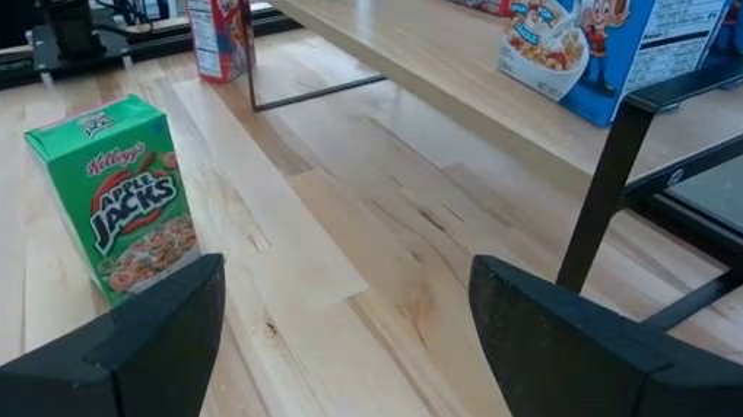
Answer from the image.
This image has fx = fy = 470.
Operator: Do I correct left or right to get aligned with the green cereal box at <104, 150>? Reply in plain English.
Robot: Looks like left.
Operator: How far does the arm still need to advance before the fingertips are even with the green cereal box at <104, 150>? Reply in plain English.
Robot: The green cereal box at <104, 150>: 16 cm.
